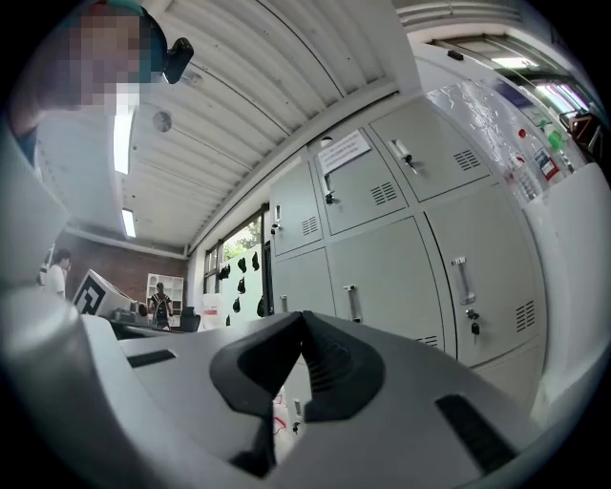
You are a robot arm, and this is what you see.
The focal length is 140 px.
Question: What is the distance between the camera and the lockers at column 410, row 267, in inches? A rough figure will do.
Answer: 13 in

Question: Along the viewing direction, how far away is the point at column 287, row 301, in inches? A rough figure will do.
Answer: 21 in

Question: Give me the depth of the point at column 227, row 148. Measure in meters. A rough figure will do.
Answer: 1.47 m

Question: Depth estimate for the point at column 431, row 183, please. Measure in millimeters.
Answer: 320 mm

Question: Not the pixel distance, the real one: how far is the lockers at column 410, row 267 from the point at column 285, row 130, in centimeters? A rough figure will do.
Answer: 178 cm

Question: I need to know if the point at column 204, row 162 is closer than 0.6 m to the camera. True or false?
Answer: false

